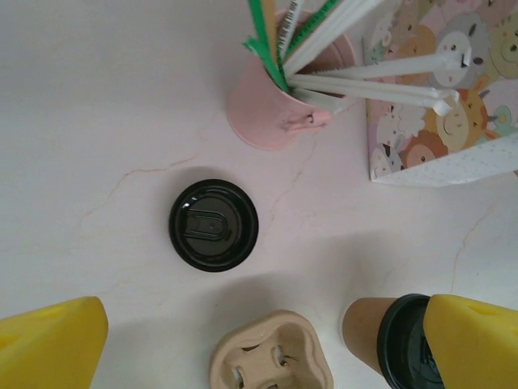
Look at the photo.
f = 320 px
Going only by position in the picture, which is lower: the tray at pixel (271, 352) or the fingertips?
In the picture, the tray at pixel (271, 352) appears lower than the fingertips.
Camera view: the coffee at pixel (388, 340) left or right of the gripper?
Right, no doubt.
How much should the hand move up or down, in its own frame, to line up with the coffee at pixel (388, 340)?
The TCP, moving up or down in the gripper's own frame to center on the coffee at pixel (388, 340), needs to go 157 mm down.
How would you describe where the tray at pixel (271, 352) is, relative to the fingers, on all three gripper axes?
9 mm to the right, 210 mm down and 149 mm forward from the fingertips.
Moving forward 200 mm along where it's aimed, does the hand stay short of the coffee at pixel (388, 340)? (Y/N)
N
